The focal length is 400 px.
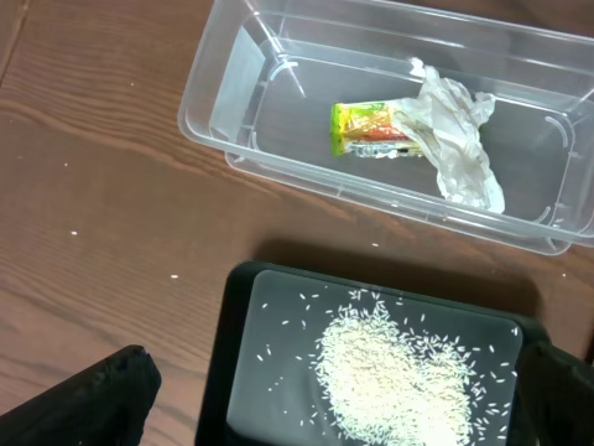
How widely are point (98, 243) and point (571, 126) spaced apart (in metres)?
0.483

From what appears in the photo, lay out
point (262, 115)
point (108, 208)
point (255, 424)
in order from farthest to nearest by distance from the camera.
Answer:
1. point (108, 208)
2. point (262, 115)
3. point (255, 424)

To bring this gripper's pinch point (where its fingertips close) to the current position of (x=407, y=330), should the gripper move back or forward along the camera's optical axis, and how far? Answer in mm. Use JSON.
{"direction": "forward", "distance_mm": 256}

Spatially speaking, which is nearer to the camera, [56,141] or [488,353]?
[488,353]

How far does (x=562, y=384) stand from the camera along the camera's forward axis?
7.3 cm

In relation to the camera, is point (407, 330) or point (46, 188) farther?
point (46, 188)

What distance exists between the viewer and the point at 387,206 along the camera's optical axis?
1.221 ft

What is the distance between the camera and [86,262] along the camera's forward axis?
0.456 meters

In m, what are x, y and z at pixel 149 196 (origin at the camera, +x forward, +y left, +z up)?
(0.443, 0.157, 0.028)

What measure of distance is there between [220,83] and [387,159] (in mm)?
162

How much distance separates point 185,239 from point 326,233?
14.8 cm

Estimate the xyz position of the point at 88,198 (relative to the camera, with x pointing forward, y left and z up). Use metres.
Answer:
(0.464, 0.230, 0.027)

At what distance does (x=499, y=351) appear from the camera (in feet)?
1.078

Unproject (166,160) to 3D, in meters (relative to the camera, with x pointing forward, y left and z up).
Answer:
(0.442, 0.138, 0.067)

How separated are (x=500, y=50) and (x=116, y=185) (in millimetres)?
397

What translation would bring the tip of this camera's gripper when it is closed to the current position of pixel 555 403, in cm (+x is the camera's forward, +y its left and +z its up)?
(-1.8, -4.5, -0.3)

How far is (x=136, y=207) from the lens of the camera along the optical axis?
446 mm

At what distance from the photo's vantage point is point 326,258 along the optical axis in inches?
15.09

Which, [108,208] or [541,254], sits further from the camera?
[108,208]

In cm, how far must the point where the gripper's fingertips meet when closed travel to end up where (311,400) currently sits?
30.2

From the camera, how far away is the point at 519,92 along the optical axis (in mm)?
339

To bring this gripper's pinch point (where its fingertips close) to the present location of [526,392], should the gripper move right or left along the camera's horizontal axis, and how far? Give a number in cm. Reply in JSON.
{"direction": "right", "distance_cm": 4.6}

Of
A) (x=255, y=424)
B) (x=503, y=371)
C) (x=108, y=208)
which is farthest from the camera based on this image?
(x=108, y=208)

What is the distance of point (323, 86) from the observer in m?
0.398

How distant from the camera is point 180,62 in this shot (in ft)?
1.484

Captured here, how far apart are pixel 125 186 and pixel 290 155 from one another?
0.189 metres

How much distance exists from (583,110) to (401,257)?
0.667 ft
